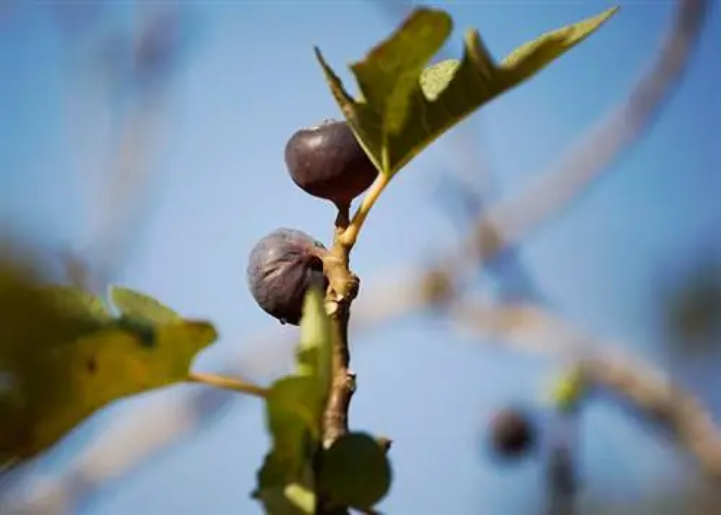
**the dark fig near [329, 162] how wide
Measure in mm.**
Roughly 38 millimeters.

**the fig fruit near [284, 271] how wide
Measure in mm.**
Roughly 38 millimeters.

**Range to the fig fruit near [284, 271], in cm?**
Roughly 78.6 centimeters.

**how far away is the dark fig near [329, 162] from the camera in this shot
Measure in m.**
Roughly 0.775 meters.

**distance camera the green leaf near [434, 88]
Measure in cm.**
Roughly 72.5 centimeters.

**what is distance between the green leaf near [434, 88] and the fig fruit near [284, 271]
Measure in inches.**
Roughly 4.4 inches.

